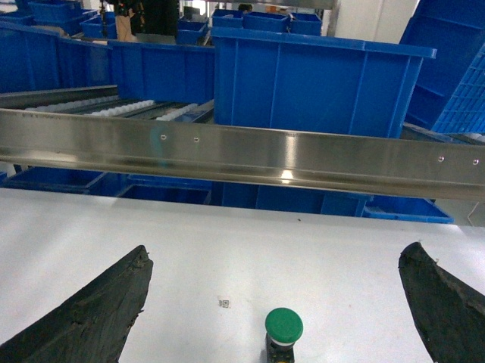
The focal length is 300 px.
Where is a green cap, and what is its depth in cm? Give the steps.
Pixel: (283, 323)
Opposite edges: (265, 325), (302, 325)
Apparent size = 302 - 265 = 37 px
True size ≈ 3.7 cm
Depth = focal length × true size / apparent size = 300 × 3.7 / 37 = 30.0 cm
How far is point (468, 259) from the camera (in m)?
0.541
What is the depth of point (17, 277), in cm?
43.1
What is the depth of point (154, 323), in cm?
37.8
